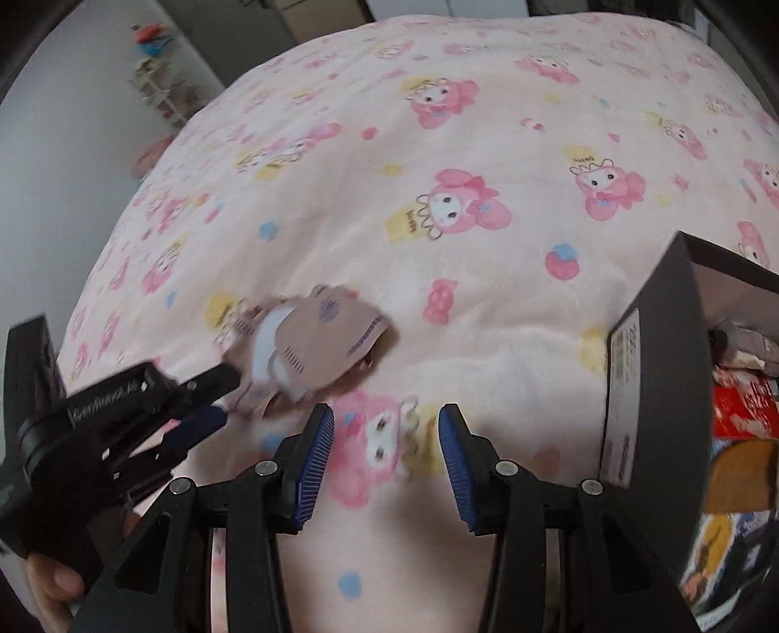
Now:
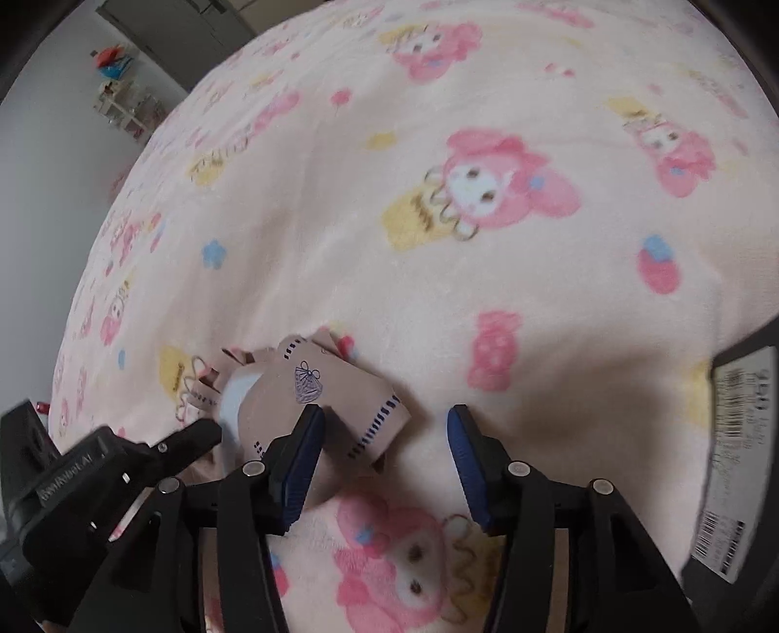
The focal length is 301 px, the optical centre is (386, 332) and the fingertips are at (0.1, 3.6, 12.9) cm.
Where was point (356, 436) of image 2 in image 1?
[352, 343]
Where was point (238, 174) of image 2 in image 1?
[291, 178]
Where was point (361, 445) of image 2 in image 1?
[355, 348]
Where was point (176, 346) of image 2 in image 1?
[228, 290]
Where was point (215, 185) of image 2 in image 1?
[273, 182]
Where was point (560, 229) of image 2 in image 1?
[492, 236]
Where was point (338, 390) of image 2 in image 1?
[347, 314]
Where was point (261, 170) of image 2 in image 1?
[308, 178]
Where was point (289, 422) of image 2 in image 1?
[312, 335]
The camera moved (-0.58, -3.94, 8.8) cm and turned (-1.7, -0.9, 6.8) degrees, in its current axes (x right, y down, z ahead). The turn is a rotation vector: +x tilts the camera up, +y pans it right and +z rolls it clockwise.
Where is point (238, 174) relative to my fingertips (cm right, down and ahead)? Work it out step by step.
Match in image 1: (291, 178)
Lens distortion: too large to triangulate
Depth: about 16.5 cm
Right of the camera: about -10.0 cm
Down from the camera: about -10.7 cm
From the fingertips = (right, down, depth) - fingertips = (-10.0, -10.7, 16.5) - (0.1, 3.6, 12.9) = (-10.1, -14.3, 3.6) cm
Is that point where the fingertips would close? no
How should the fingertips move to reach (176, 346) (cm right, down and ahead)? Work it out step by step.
Match in image 1: (228, 290)
Lens distortion: too large to triangulate
Depth: about 17.4 cm
Right of the camera: about -14.8 cm
Down from the camera: about 1.0 cm
From the fingertips = (right, down, depth) - fingertips = (-14.8, 1.0, 17.4) - (0.1, 3.6, 12.9) = (-14.9, -2.6, 4.5) cm
Is that point where the fingertips would close? no
